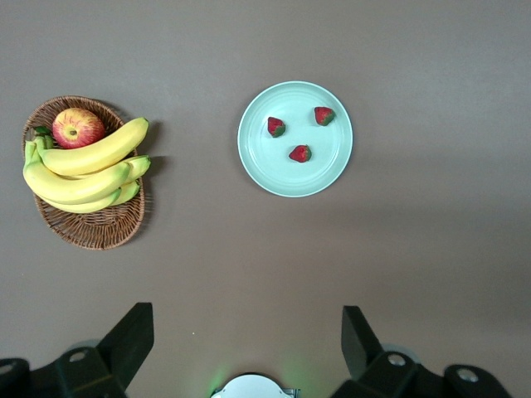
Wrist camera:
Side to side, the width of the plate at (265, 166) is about twenty centimetres.
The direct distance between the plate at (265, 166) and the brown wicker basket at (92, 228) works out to thirty-six centimetres.
